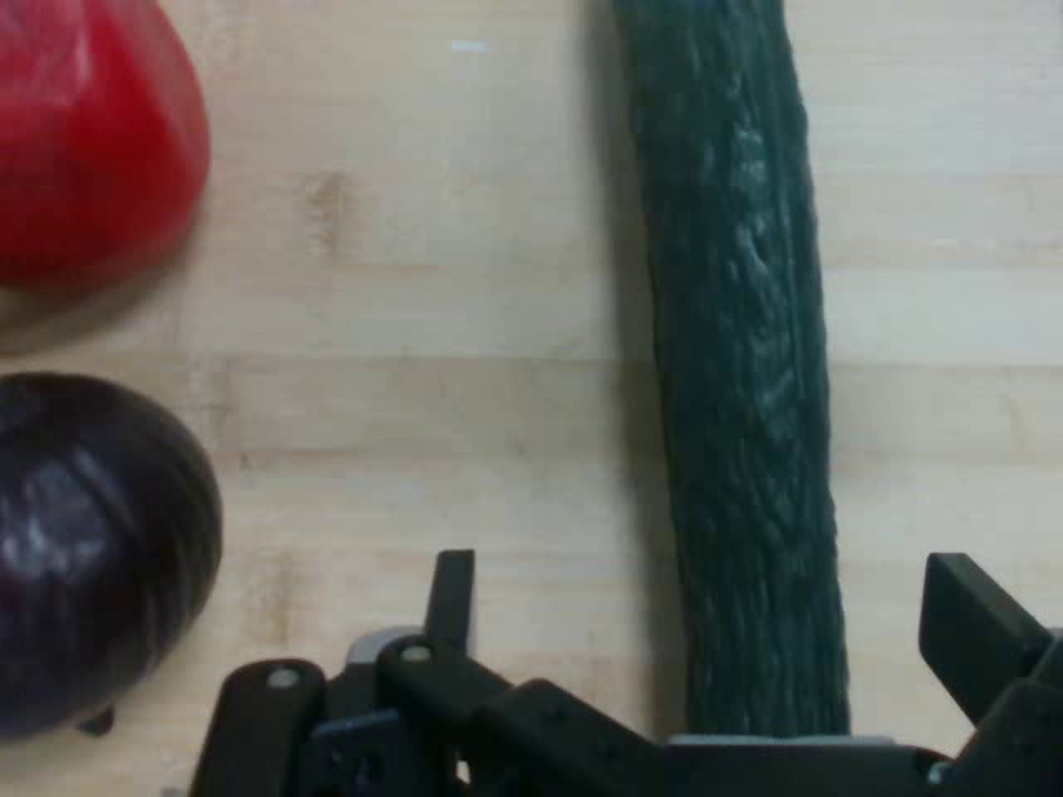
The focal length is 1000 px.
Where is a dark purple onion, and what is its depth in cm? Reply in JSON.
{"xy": [83, 550], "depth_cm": 18.2}
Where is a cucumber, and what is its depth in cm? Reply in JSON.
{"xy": [741, 332], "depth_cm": 21.2}
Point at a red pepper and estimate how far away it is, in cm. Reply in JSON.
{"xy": [83, 151], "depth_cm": 20.0}
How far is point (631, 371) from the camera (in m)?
0.249
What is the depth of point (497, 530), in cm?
24.5
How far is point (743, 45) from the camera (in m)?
0.220
